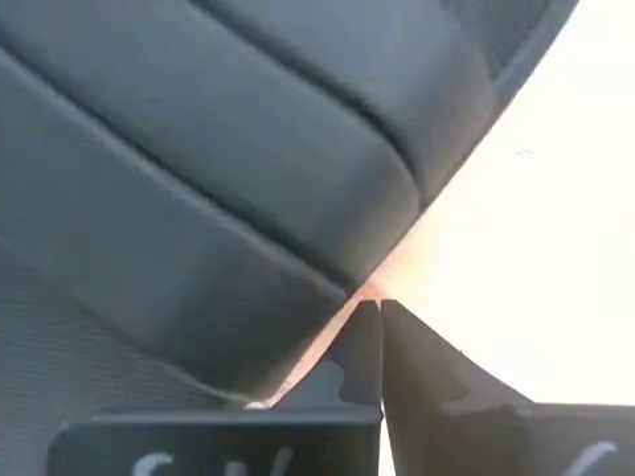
Measured from the camera, the wide strap seen at 225,146 is 13 centimetres away.
Straight-line distance, the wide strap seen at 225,146 to the spot at 128,165: 3 centimetres.
The range from the camera to the spot at 278,340 is 14 centimetres.
The real-world distance between the spot at 404,239 and the spot at 509,319 is approximately 4 centimetres.
In camera coordinates, the spot at 128,165 has a depth of 14 centimetres.
A string stretched from the spot at 577,40 to the spot at 278,340 would measure 13 centimetres.
